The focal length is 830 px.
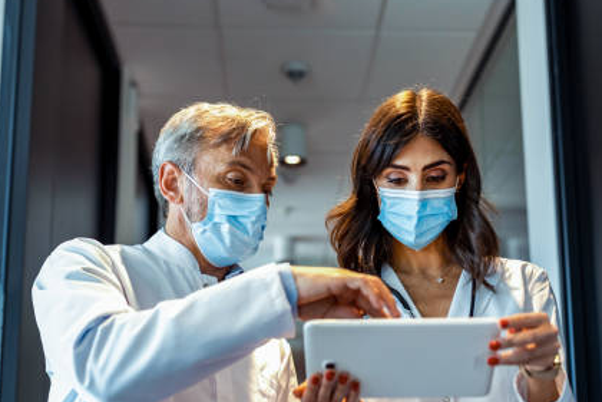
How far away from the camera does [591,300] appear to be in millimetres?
2594

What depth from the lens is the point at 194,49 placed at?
422 cm

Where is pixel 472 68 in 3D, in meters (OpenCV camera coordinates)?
(0.90, -0.70, 4.43)

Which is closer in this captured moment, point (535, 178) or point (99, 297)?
point (99, 297)

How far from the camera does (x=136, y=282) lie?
4.74 feet

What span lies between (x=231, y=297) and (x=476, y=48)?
11.0 feet

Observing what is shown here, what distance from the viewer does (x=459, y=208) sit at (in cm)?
173

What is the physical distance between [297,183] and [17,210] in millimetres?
4597

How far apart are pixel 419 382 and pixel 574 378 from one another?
1.58 m

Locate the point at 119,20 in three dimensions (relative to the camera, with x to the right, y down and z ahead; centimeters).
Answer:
(-84, -84, 389)

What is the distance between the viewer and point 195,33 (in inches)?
159

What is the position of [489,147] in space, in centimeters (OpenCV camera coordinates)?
(91, -26, 405)

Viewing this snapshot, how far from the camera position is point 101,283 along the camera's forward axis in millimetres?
1301

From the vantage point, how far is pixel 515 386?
1438mm

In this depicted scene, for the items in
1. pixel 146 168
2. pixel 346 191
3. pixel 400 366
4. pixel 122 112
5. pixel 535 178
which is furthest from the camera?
pixel 146 168

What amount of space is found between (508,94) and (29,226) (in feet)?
7.42

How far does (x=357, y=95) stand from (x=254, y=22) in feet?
3.72

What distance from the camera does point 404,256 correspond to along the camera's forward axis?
5.62 ft

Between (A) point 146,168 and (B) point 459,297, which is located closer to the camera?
(B) point 459,297

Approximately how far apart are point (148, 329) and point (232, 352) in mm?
119

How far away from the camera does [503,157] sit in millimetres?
3756

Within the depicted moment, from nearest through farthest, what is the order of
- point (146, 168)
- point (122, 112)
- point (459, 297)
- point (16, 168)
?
point (459, 297)
point (16, 168)
point (122, 112)
point (146, 168)

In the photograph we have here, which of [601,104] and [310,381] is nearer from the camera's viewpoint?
[310,381]
